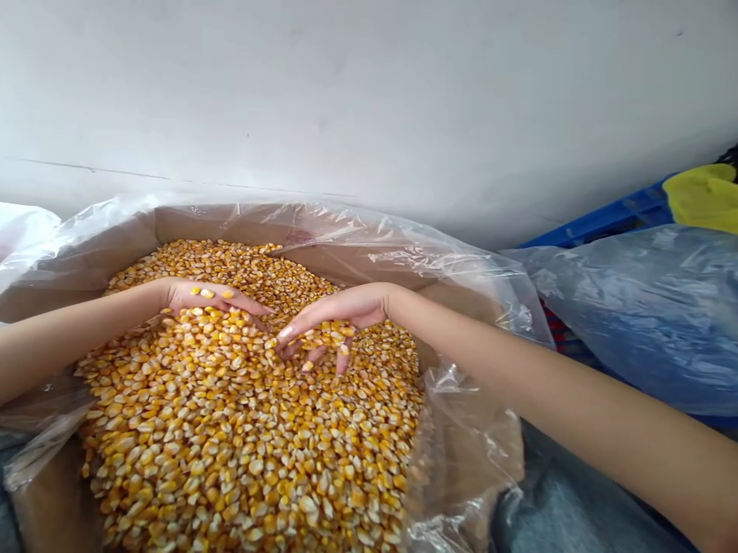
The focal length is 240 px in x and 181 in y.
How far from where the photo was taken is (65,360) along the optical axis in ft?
0.399

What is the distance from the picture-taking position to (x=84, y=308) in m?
0.126

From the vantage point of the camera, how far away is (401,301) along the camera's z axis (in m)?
0.245

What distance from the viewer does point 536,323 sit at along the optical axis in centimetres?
29.4

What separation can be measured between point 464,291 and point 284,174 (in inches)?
11.88

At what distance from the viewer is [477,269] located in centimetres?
34.4

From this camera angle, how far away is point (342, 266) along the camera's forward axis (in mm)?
406

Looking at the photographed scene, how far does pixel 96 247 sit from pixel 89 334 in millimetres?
116

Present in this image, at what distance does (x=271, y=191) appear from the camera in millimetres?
308

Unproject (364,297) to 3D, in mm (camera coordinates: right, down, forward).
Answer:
(-5, 25, 231)

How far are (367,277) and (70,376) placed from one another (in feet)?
1.294

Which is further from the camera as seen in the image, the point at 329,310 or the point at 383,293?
the point at 383,293

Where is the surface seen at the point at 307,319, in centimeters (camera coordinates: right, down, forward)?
(-5.1, 5.0, 20.6)

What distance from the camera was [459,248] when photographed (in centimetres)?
34.4

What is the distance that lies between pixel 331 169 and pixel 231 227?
0.601 ft

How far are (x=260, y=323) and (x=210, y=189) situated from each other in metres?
0.240

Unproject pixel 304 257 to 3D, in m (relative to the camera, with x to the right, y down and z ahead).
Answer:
(-0.106, -0.042, 0.407)

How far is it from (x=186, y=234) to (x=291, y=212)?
14.9 cm

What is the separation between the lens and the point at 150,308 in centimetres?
17.0
